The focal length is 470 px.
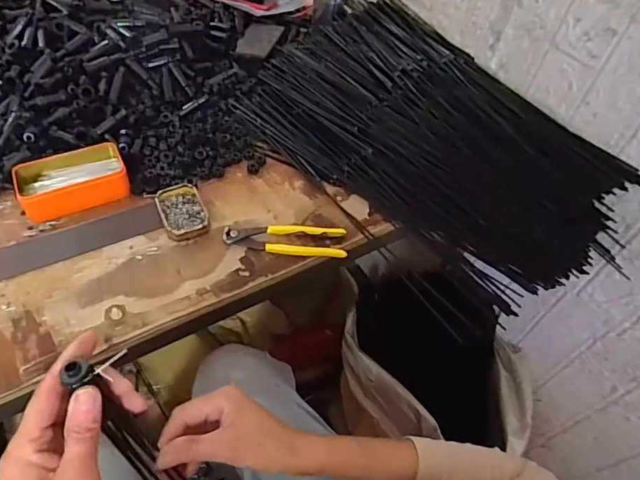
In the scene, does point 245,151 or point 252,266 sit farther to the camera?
point 245,151

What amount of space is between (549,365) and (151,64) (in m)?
0.854

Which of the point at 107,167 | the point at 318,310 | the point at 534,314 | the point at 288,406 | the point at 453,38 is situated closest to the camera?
the point at 288,406

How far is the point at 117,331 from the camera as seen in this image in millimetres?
540

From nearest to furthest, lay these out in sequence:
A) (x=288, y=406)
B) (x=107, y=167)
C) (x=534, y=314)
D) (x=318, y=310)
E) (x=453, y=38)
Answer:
(x=288, y=406) → (x=107, y=167) → (x=453, y=38) → (x=534, y=314) → (x=318, y=310)

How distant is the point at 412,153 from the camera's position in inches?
26.95

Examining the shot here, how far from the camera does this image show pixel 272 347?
4.065ft

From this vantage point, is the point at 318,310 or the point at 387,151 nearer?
the point at 387,151

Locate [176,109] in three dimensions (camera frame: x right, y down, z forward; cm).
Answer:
(-23.7, -21.5, 75.8)

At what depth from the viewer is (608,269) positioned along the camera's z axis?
0.661 metres

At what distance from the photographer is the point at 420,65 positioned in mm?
721

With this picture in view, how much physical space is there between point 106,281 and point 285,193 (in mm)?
276

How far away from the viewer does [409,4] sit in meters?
0.792

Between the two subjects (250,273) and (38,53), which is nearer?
(250,273)

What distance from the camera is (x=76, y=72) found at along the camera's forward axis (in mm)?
696

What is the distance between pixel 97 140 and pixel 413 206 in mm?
468

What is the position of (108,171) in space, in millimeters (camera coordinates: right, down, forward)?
(-303, -97, 653)

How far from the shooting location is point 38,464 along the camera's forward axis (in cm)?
27.3

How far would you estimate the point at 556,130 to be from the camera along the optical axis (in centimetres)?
63.6

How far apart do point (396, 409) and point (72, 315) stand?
22.48 inches

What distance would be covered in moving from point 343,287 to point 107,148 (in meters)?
0.669

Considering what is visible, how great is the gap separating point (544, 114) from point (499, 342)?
458mm

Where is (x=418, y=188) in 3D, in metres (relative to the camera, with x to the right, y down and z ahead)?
(0.138, -0.073, 0.678)
